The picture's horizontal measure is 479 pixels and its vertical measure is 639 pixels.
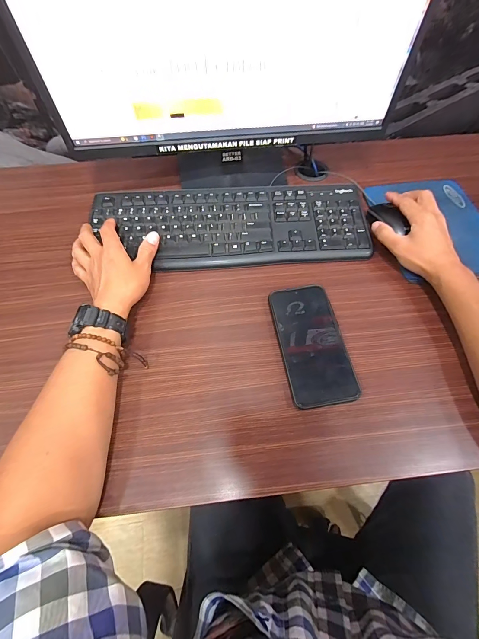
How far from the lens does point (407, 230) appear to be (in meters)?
0.423

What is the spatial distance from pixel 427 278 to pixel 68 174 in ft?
2.159

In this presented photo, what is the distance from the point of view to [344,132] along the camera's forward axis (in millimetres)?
473

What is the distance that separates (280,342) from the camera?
37.7cm

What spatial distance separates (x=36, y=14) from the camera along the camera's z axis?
0.319m

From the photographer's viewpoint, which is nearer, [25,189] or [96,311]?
[96,311]

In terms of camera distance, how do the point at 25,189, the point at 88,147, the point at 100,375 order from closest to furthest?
the point at 100,375
the point at 88,147
the point at 25,189

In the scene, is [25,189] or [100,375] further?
[25,189]

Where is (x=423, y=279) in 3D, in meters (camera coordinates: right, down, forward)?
(0.260, -0.057, 0.411)

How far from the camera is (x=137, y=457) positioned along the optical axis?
32.0 centimetres

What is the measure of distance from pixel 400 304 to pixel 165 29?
45.6 cm

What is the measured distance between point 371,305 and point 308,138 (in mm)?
291

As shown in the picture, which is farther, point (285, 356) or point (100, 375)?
point (285, 356)

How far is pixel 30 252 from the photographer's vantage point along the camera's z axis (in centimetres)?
46.2

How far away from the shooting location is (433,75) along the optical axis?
53.6 cm

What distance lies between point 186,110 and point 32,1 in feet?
0.605

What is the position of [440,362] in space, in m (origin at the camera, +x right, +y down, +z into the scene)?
(0.254, 0.055, 0.367)

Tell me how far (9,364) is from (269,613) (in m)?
0.396

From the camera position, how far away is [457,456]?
1.039 feet

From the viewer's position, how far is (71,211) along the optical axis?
1.671ft

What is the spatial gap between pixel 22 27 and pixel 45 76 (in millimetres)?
44

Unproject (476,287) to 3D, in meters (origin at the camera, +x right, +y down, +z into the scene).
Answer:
(0.294, -0.039, 0.360)

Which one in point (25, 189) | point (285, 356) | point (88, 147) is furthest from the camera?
point (25, 189)
